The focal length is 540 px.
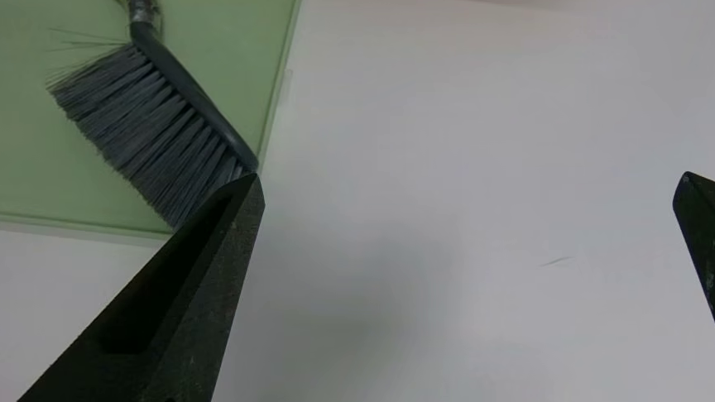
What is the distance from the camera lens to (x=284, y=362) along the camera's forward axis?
32.1 centimetres

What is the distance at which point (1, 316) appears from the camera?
338 mm

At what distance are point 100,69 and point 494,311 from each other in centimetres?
29.1

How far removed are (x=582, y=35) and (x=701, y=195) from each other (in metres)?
0.348

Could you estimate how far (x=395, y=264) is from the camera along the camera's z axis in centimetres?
34.1

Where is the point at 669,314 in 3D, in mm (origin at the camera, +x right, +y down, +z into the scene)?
(200, 73, 321)

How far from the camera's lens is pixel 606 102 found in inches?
15.05

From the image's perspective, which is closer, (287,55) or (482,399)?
(482,399)

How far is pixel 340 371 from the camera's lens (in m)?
0.318

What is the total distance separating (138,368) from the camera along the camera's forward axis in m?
0.073

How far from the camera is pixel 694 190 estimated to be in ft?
0.341

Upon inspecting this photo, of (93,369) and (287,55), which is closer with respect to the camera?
(93,369)

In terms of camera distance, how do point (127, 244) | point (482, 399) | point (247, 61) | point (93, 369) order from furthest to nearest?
point (247, 61) → point (127, 244) → point (482, 399) → point (93, 369)

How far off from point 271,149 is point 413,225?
110mm

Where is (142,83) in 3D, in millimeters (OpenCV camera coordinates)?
(-129, -71, 345)

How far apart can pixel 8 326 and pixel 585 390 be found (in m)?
0.343

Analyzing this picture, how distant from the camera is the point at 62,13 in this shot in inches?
16.49

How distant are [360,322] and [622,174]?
8.22 inches

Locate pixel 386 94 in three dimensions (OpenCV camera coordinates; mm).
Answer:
(22, -76, 389)

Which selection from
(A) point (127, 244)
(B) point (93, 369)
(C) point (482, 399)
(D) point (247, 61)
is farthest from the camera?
(D) point (247, 61)

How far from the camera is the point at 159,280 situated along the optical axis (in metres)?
0.090

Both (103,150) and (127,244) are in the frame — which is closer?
(103,150)

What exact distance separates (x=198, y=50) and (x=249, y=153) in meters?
0.119
